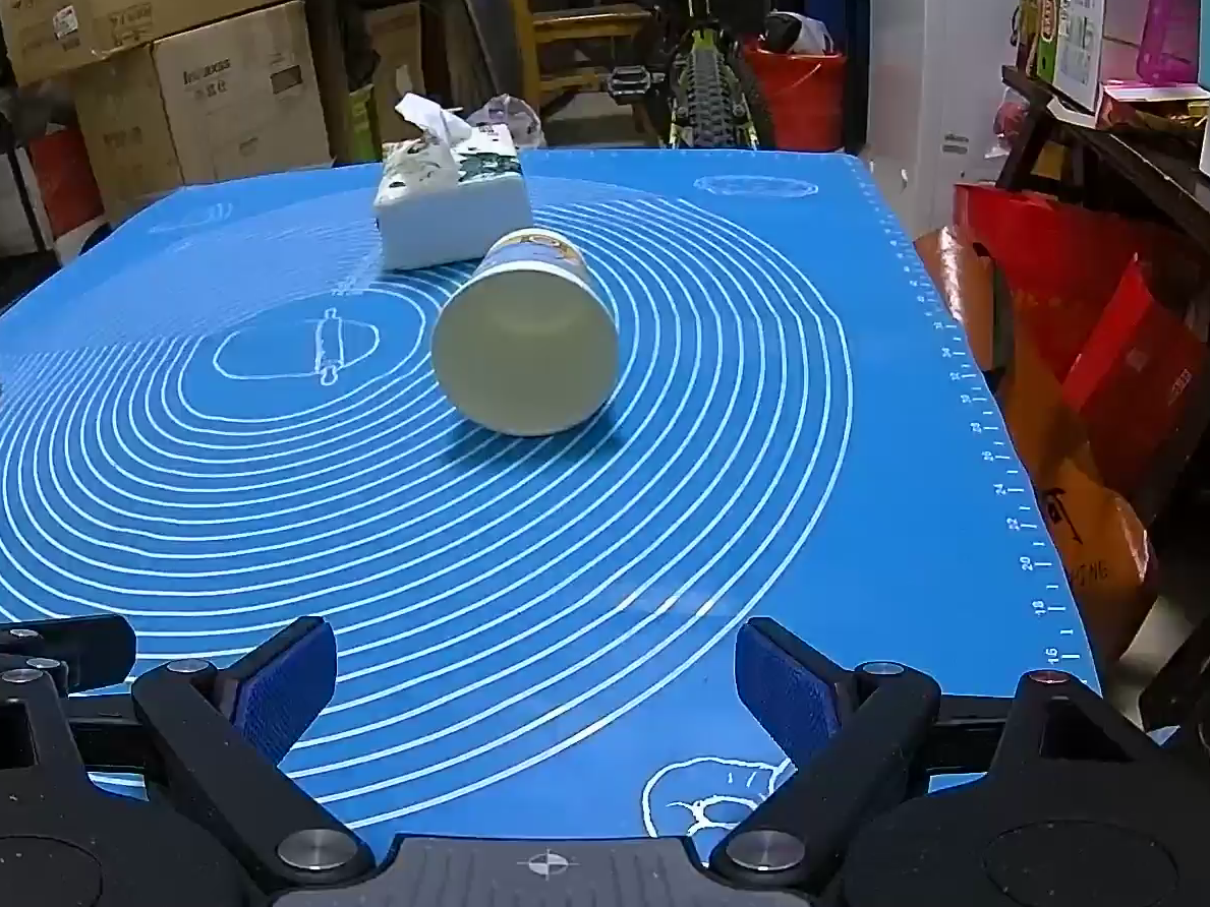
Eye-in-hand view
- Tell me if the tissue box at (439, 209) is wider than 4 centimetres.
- yes
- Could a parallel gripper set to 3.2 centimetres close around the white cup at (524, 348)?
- no
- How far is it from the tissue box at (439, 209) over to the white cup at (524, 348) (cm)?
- 18.6 centimetres
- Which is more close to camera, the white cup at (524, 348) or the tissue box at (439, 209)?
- the white cup
